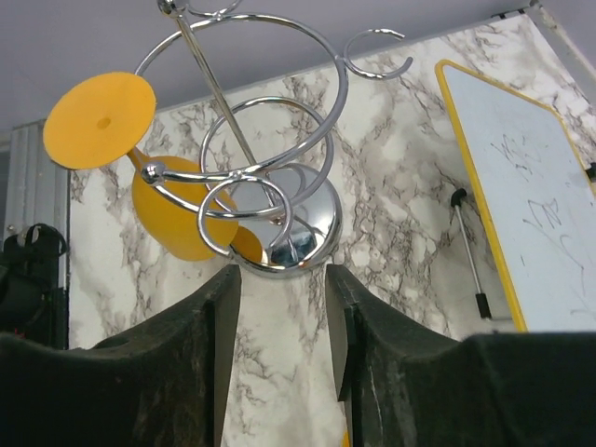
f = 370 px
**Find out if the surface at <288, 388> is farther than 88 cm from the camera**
no

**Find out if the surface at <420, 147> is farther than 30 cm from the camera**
yes

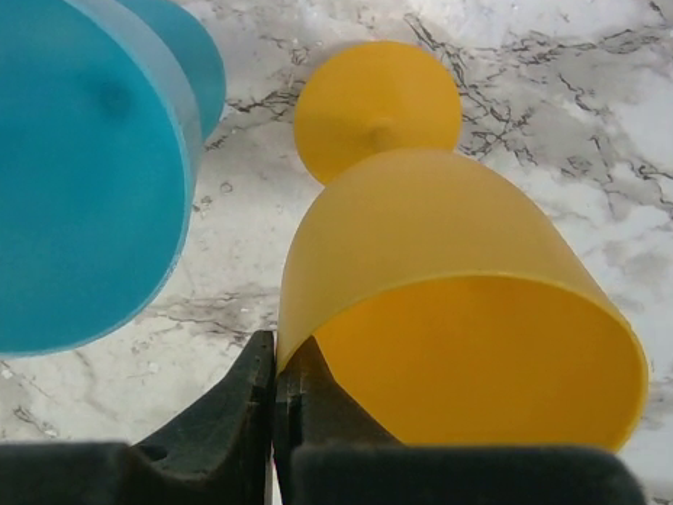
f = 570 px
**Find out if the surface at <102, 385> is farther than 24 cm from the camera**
yes

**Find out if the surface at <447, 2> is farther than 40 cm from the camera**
no

